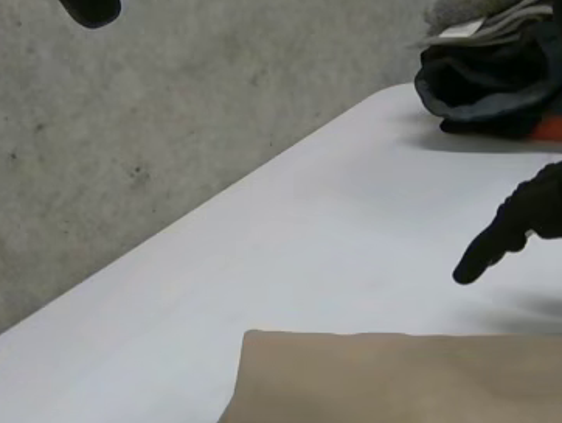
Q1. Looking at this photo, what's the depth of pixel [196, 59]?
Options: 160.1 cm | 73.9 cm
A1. 73.9 cm

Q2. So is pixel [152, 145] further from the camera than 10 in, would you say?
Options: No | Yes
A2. Yes

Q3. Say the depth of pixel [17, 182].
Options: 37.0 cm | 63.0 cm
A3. 63.0 cm

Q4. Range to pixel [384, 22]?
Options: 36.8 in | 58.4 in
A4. 36.8 in

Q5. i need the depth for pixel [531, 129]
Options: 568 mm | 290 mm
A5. 568 mm

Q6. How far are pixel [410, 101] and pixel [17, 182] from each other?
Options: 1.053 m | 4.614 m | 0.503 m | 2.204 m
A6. 0.503 m

